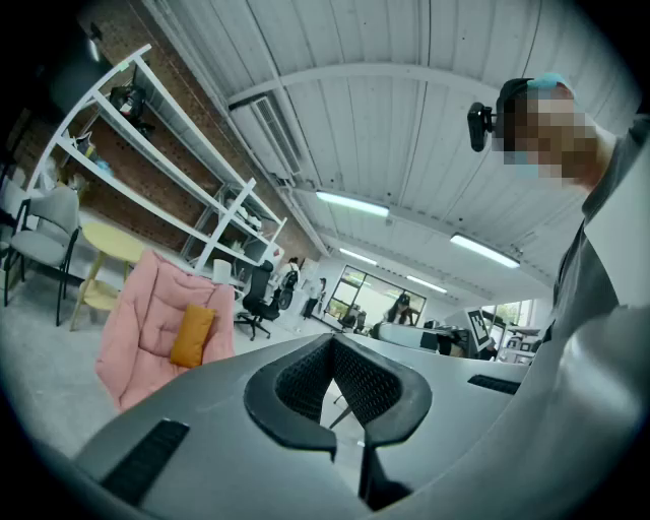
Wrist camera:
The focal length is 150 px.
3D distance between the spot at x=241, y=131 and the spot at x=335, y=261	5.17m
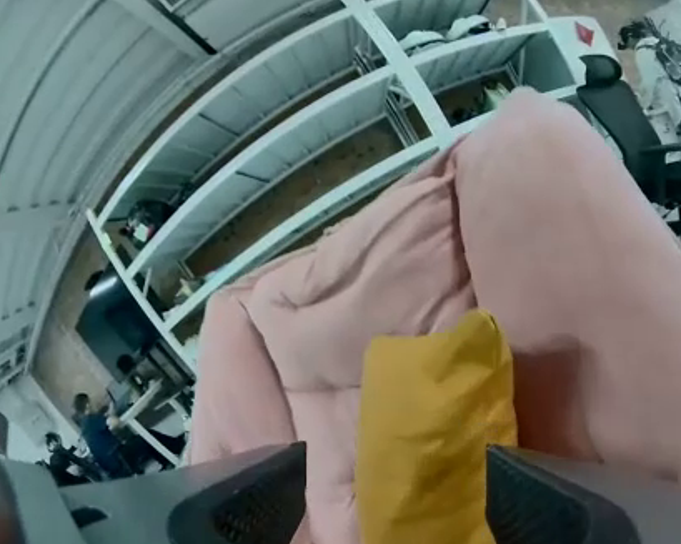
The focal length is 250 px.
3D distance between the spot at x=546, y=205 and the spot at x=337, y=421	0.36m
